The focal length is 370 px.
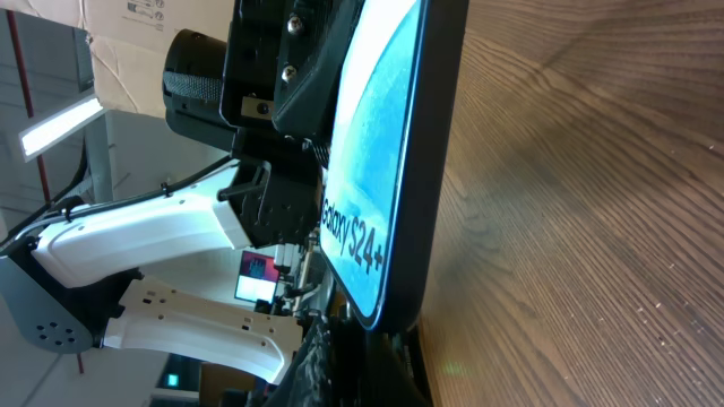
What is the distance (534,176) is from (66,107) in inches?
162.66

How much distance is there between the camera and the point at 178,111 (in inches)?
9.69

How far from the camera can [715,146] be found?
18.9 cm

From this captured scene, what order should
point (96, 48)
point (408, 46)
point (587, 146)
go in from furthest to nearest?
point (96, 48) > point (587, 146) > point (408, 46)

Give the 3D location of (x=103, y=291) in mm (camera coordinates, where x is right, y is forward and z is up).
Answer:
(-245, 349, -86)

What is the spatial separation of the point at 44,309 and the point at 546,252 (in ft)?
1.417

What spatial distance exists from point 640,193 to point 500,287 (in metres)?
0.154

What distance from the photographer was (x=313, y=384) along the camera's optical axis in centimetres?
6.1

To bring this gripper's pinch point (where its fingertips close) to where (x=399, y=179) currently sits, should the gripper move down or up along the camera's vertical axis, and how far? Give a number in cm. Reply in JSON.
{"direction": "up", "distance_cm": 3.8}

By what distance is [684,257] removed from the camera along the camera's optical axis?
0.633 ft

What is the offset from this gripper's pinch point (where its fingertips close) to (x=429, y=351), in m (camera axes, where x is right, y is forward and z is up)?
(0.091, 0.375, -0.157)

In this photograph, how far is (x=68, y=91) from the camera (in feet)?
12.131

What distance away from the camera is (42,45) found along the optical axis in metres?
3.492

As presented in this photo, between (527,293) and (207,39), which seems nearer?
(207,39)

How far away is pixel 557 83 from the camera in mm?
322

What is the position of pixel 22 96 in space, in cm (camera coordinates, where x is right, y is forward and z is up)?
(-324.5, 350.9, 101.5)

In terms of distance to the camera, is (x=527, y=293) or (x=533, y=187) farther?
(x=533, y=187)

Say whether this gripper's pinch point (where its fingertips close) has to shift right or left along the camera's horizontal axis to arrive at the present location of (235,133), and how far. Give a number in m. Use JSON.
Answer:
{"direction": "left", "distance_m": 0.087}

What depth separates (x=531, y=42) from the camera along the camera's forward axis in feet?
1.227

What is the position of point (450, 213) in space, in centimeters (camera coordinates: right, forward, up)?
(12.1, 48.4, -1.5)

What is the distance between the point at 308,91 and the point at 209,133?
0.149 metres

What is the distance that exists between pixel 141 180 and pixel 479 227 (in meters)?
5.167

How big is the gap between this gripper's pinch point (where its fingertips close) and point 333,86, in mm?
89

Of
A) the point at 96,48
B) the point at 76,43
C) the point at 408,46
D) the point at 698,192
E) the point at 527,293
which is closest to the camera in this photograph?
the point at 408,46

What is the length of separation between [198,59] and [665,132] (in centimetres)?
28.9

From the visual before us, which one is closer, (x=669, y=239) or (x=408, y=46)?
(x=408, y=46)

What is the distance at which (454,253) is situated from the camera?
0.454 meters
